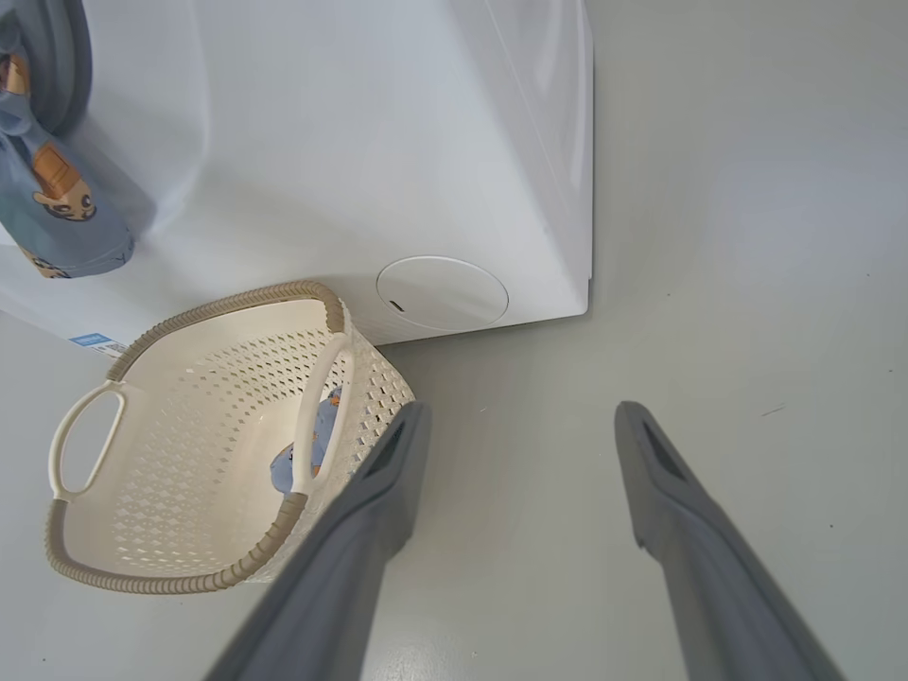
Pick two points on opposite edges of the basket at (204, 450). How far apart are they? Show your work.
Real size ≈ 25.1 cm
Edges: (99, 587), (329, 290)
Apparent size = sqrt((329 - 99)^2 + (587 - 290)^2) = 376 px
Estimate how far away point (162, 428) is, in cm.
44.9
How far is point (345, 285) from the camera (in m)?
0.37
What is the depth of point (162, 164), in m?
0.29
